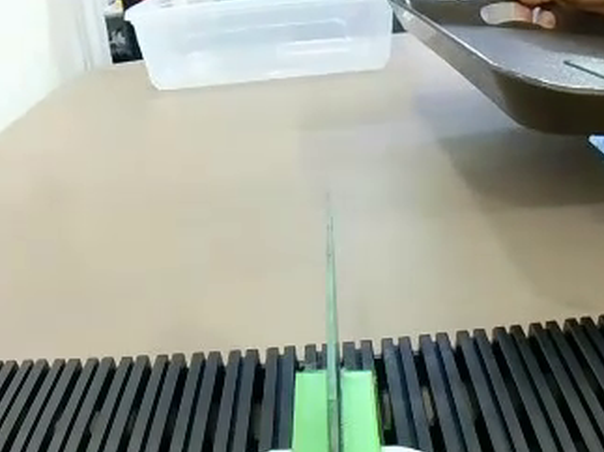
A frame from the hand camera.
Q1. Give me the range from the camera to the point at (586,103). [centimeters]
A1. 30.9 cm.

Q2. Could you estimate how far the rack at (8,451) is from the camera, in centimeters?
A2. 23.7 cm.

Q3. Depth to the box at (270,25), please. [centimeters]
A3. 74.2 cm.

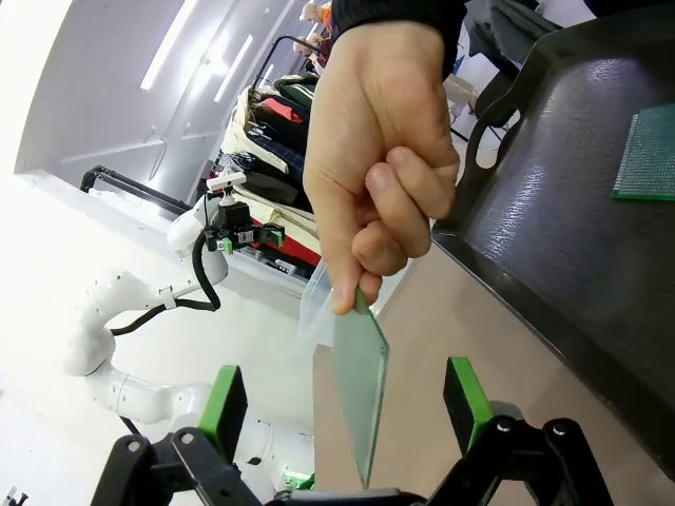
Q4. Give me the range from the camera to the point at (362,215). [centimeters]
A4. 21.6 cm.

Q5. Could you estimate how far the point at (244,129) is from the camera, in centimeters?
A5. 167.4 cm.

Q6. Depth to the point at (296,286), please. [centimeters]
A6. 226.5 cm.

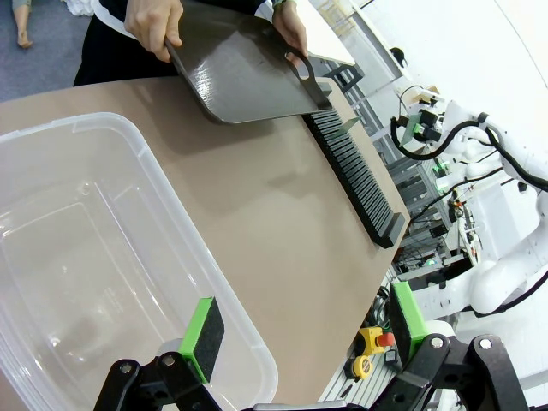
Q7. Give me the range from the camera to the point at (475,223). [centimeters]
A7. 249.2 cm.

Q8. Could you estimate how far the point at (509,64) is from the camera, in centimeters?
A8. 217.1 cm.

Q9. Depth to the point at (374,326), please. [centimeters]
A9. 83.3 cm.

